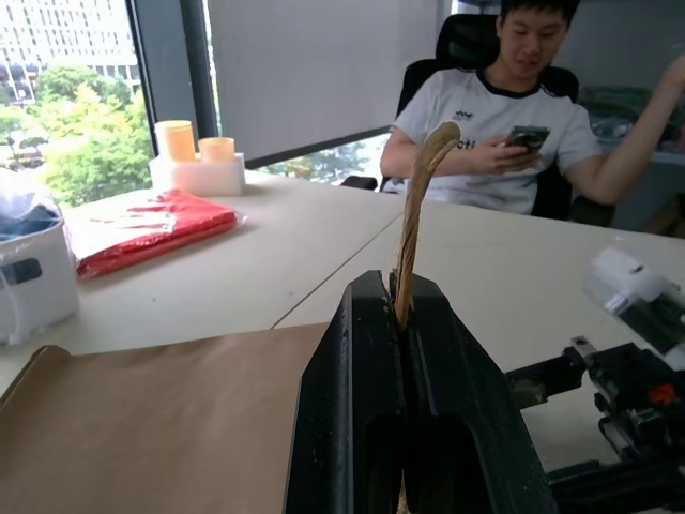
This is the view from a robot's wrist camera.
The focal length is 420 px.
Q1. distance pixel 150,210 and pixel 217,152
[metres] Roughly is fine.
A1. Approx. 0.18 metres.

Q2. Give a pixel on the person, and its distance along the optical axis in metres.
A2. 493,107, 1.03 metres

